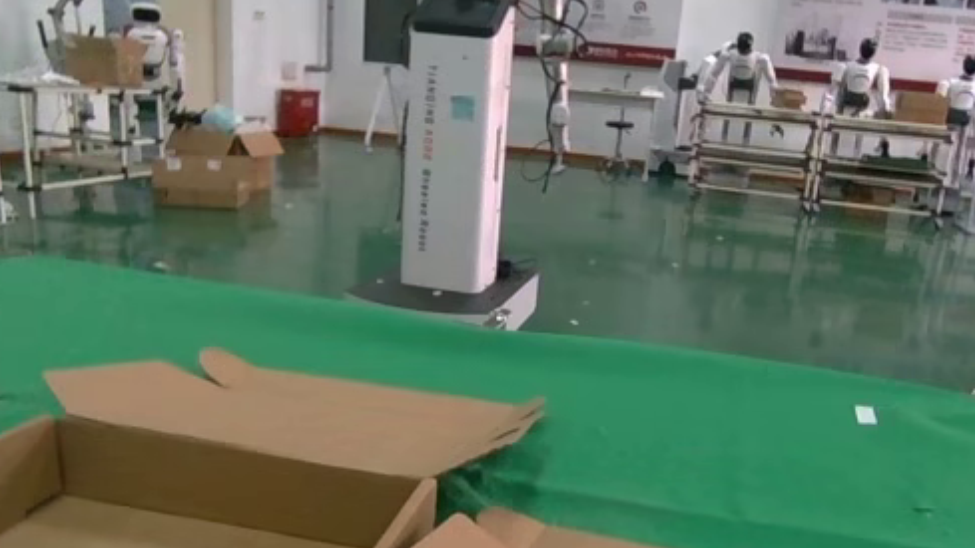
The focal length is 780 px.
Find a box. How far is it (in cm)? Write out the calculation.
Location: (100, 62)
Opposite edges: (102, 87), (105, 37)
Size in pixels = sqrt((105 - 102)^2 + (87 - 37)^2) = 50 px
True size ≈ 29.4 cm
Distance from the camera = focal length * true size / size in pixels = 780 * 29.4 / 50 = 458.6 cm
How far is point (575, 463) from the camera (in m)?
0.586
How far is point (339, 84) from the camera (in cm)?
713.5
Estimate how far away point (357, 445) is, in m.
0.513
